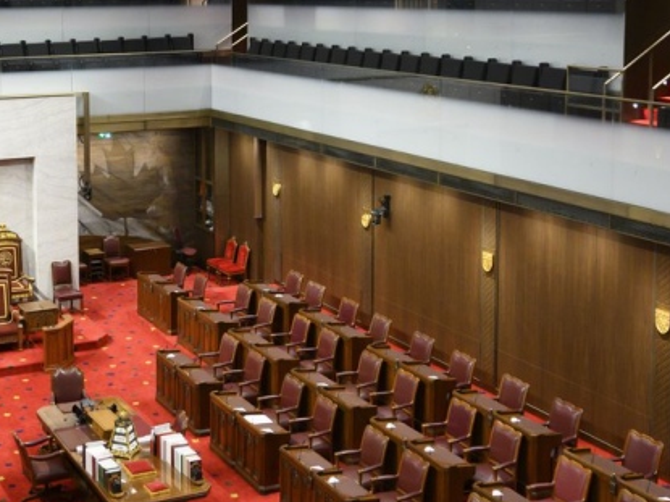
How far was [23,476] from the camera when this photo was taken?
13556mm

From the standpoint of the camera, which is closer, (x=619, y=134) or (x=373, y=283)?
(x=619, y=134)

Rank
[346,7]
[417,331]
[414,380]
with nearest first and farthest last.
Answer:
[414,380] → [417,331] → [346,7]

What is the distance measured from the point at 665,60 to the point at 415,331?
211 inches

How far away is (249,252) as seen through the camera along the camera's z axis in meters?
22.7

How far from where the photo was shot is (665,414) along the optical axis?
14280 mm

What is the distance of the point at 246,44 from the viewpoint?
2447cm

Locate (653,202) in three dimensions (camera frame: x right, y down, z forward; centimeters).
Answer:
(341, -55, 1339)

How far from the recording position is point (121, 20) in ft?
80.0

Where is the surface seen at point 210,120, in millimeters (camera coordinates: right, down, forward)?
(-2459, -2598, 23009)

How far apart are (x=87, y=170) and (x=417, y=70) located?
6.43 metres

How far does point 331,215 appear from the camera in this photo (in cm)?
1995

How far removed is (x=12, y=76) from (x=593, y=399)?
11.5m

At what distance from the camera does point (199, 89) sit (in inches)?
898

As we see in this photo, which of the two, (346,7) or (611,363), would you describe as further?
(346,7)

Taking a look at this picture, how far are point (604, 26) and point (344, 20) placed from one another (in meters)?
6.55

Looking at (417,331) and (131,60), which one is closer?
(417,331)

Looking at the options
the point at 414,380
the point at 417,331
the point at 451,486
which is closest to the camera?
the point at 451,486

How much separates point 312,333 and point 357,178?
3181mm

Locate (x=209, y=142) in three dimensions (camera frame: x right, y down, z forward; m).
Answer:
(-2.57, -2.21, 23.73)

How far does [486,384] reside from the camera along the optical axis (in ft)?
56.4

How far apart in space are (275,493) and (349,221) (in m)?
6.85

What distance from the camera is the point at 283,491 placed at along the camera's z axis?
42.7 ft
